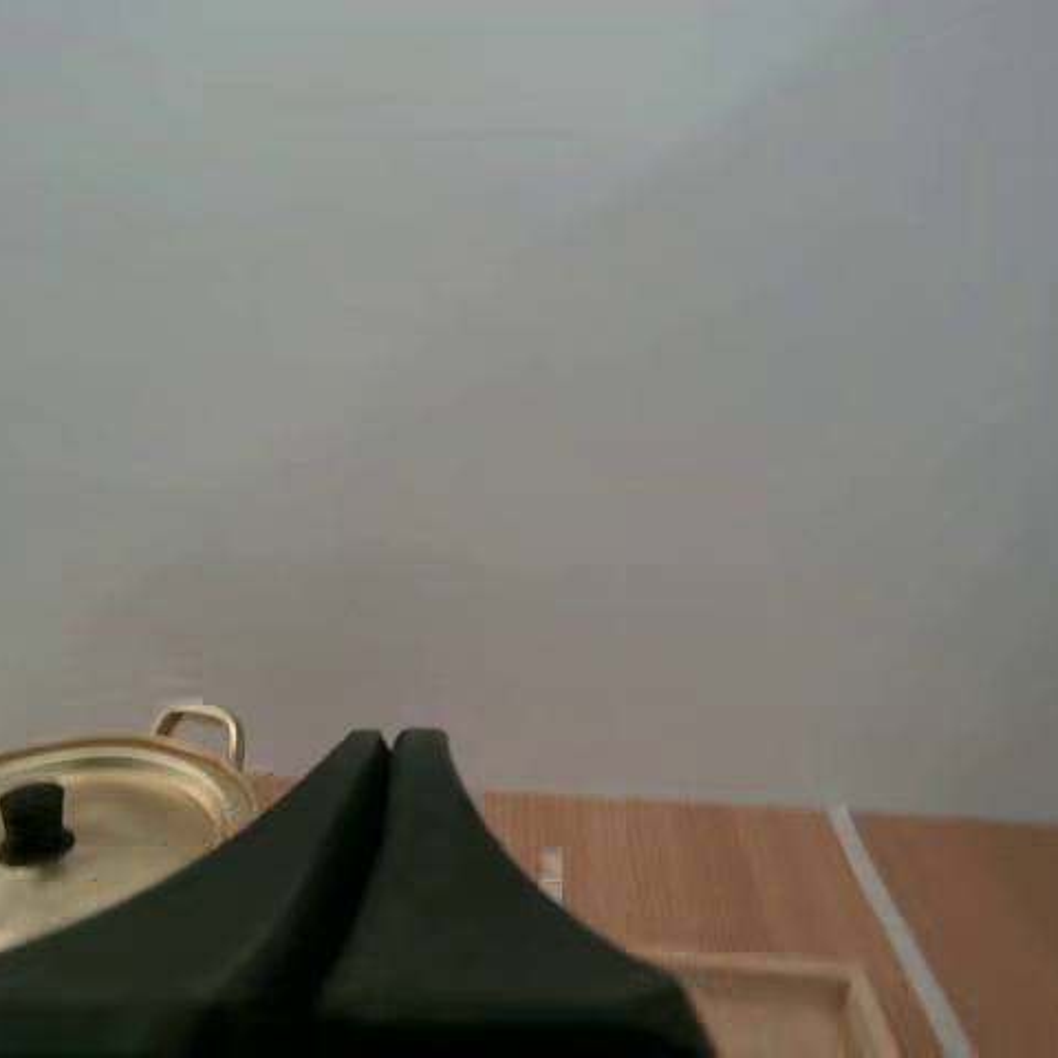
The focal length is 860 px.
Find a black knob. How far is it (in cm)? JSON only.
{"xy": [31, 810], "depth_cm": 31.8}
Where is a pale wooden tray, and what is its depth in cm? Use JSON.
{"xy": [761, 1003], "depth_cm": 34.5}
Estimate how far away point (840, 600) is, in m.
0.46
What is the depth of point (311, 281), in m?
0.44
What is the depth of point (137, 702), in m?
0.52
